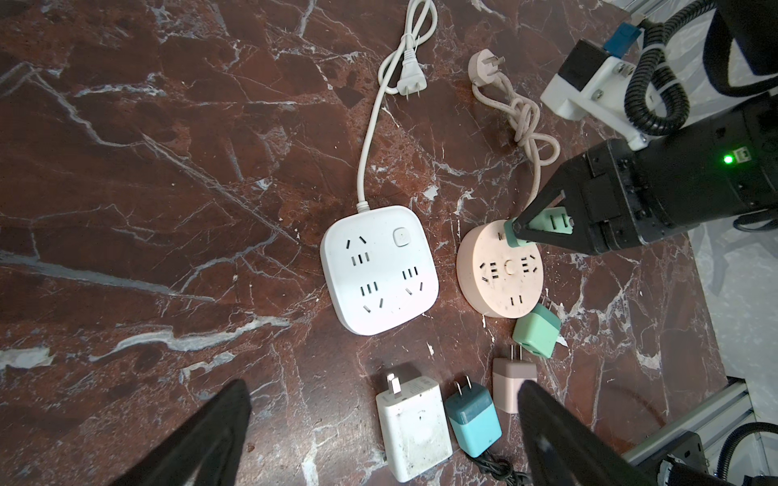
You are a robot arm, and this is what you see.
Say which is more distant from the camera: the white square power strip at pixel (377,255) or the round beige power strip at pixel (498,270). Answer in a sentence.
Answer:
Seen from the camera, of the white square power strip at pixel (377,255) and the round beige power strip at pixel (498,270) the further one is the round beige power strip.
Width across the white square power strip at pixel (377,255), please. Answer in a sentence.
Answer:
The white square power strip at pixel (377,255) measures 10.0 centimetres across.
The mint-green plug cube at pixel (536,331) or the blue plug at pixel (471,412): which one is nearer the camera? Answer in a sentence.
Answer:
Between the mint-green plug cube at pixel (536,331) and the blue plug at pixel (471,412), the one that comes first in depth is the blue plug.
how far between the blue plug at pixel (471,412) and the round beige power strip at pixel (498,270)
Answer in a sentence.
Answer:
The real-world distance between the blue plug at pixel (471,412) and the round beige power strip at pixel (498,270) is approximately 13.3 centimetres.
